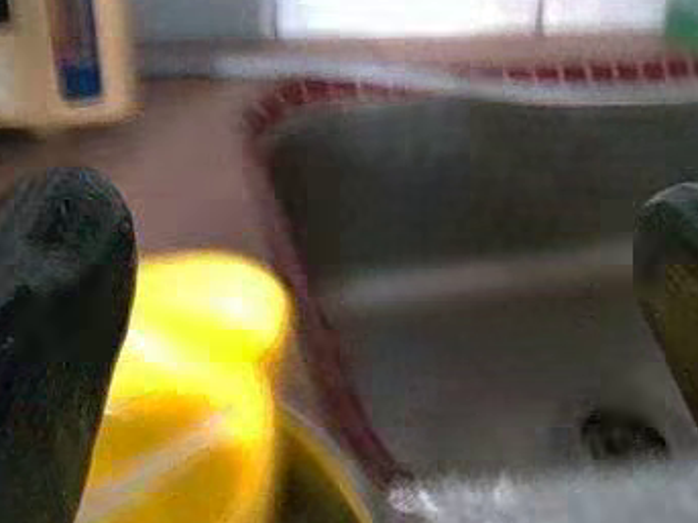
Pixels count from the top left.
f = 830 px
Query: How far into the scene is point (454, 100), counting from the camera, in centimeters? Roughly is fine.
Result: 47cm
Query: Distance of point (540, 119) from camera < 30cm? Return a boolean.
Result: false
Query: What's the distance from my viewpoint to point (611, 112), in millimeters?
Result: 497mm
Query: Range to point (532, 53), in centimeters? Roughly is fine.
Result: 52cm
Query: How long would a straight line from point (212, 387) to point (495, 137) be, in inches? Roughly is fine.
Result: 14in
